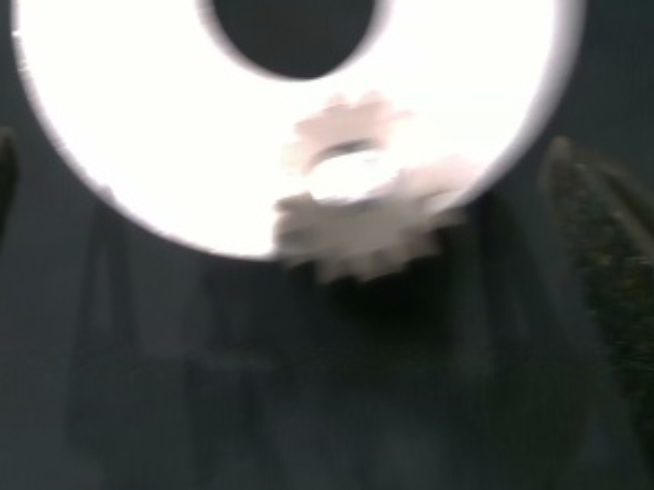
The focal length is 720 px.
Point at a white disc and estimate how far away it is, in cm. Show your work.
Pixel: (169, 118)
Endpoints: (16, 18), (579, 18)
Span in pixels = 579 − 16 = 563 px
True span ≈ 14.5 cm
Distance = focal length × true span ÷ span in pixels = 720 × 14.5 ÷ 563 = 18.5 cm
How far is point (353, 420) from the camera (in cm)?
17.9
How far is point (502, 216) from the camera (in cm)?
18.1
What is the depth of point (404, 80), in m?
0.178
